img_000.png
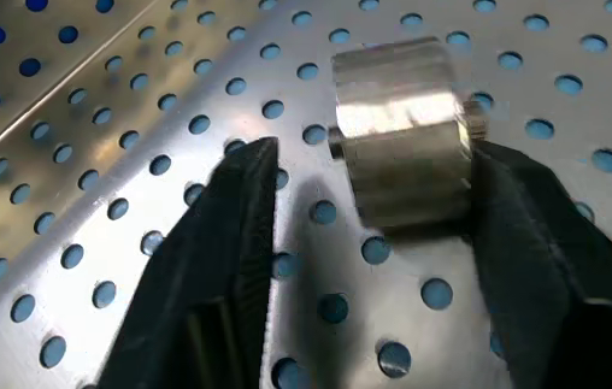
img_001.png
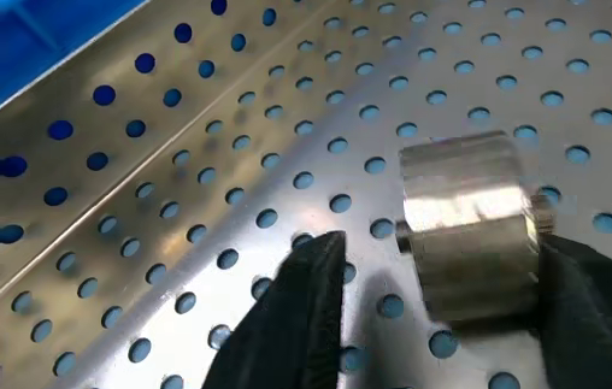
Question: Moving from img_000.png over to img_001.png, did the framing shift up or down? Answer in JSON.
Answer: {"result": "up"}

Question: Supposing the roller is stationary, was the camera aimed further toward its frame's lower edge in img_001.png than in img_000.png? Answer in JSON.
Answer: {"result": "no"}

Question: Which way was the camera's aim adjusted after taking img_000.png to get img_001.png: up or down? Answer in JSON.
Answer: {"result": "up"}

